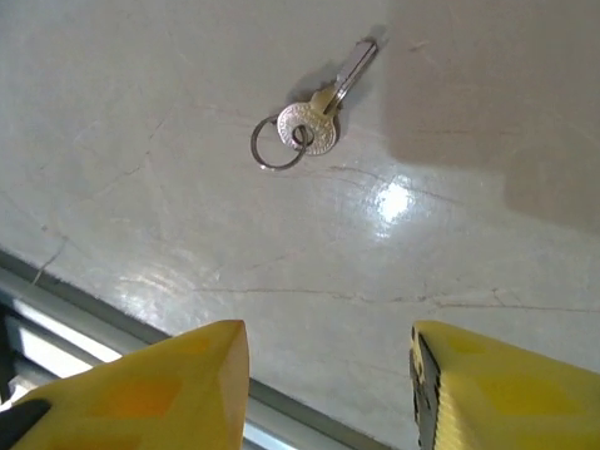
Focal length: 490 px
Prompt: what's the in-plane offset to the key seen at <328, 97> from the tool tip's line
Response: Right by 0 mm / up by 33 mm.

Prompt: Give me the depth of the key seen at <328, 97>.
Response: About 120 mm.

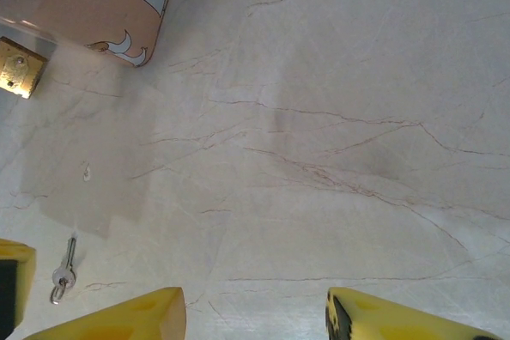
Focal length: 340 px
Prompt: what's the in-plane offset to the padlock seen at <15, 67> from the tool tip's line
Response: Left by 147 mm / up by 43 mm.

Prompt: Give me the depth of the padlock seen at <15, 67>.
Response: About 208 mm.

